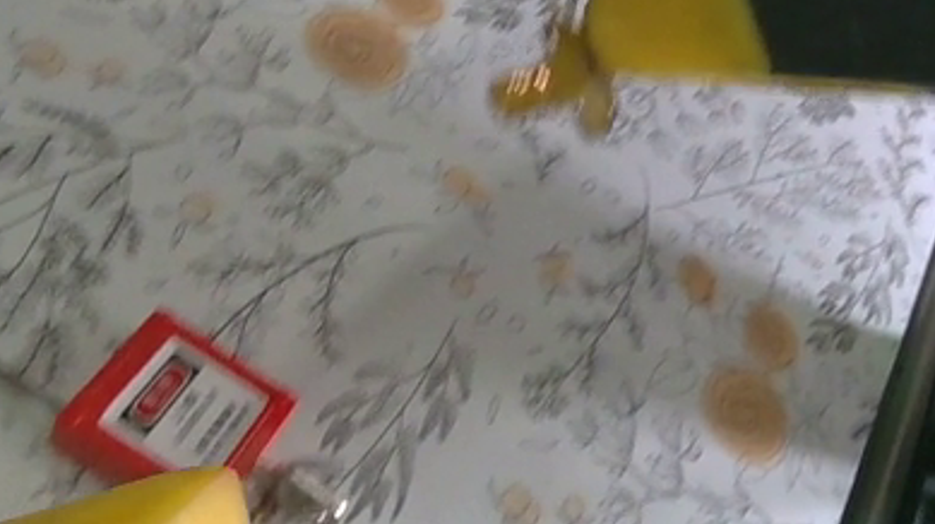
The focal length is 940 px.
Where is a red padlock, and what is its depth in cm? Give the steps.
Pixel: (176, 402)
Endpoints: (99, 370), (249, 469)
Apparent size = sqrt((249 - 99)^2 + (469 - 370)^2) = 180 px
Actual size: about 4.4 cm
Distance = focal length * actual size / apparent size = 940 * 4.4 / 180 = 23.0 cm
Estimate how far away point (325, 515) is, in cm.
24.8
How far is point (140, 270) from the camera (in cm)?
26.8
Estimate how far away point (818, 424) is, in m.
0.372
